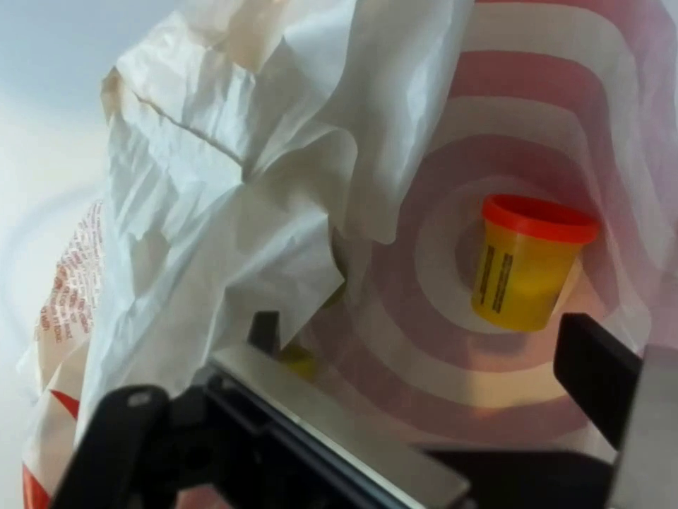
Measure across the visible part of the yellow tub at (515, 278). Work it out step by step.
Actual size ≈ 6.3 cm
Edge pixels: (524, 331), (543, 200)
Apparent size = √((543 − 524)² + (331 − 200)²) = 132 px
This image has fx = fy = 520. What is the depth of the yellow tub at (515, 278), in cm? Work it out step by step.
Distance from the camera = focal length × actual size / apparent size = 520 × 6.3 / 132 = 24.8 cm
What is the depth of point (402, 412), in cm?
29.8
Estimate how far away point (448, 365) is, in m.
0.288
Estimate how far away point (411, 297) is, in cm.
28.1
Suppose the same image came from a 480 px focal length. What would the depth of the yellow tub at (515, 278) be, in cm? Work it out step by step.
Distance from the camera = focal length × actual size / apparent size = 480 × 6.3 / 132 = 22.9 cm
